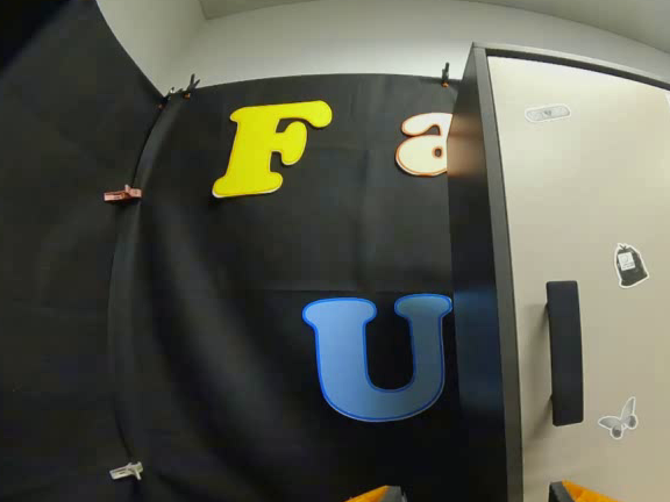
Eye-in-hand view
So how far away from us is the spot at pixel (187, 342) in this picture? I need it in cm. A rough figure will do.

Roughly 81 cm from the viewpoint.

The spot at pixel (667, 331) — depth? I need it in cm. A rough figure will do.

It's 26 cm away.

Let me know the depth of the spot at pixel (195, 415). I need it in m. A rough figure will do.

0.76 m.

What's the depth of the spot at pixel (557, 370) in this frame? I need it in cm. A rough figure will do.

Looks like 26 cm.

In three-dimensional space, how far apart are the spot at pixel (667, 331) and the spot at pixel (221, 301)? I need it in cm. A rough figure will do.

The distance is about 82 cm.

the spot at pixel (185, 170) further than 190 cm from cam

No.

